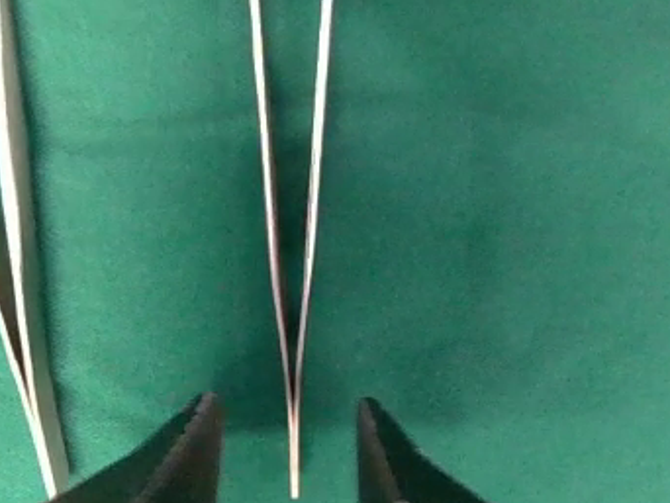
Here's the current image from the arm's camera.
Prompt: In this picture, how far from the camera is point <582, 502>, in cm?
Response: Approximately 17.3 centimetres.

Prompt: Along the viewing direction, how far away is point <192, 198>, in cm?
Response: Estimated at 13.1 centimetres.

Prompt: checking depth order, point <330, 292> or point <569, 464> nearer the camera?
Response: Point <330, 292> sits closer.

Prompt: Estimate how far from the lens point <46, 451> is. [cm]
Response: The depth is 14.6 centimetres.

